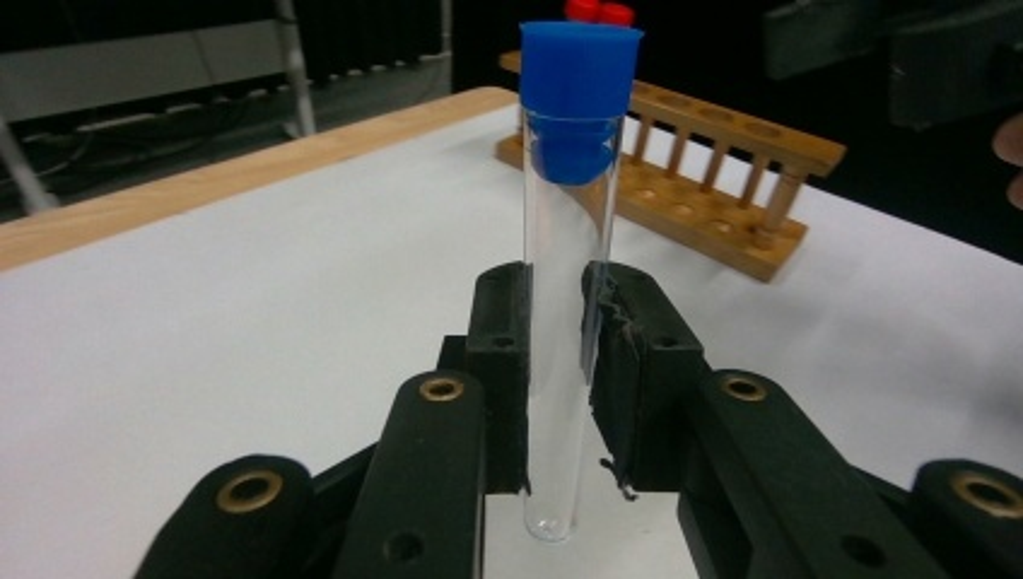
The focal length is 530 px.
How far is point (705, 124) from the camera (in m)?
0.331
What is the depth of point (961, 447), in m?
0.252
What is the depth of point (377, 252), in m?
0.338
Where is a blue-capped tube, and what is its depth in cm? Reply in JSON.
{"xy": [577, 54], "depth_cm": 5.7}
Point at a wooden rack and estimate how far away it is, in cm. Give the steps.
Pixel: (744, 235)
Endpoints: (696, 249), (740, 113)
Size in pixels = √((740 - 696)² + (249 - 113)²) = 143 px
Physical size ≈ 9.0 cm
Distance = focal length · physical size / size in pixels = 530 · 9.0 / 143 = 33.4 cm
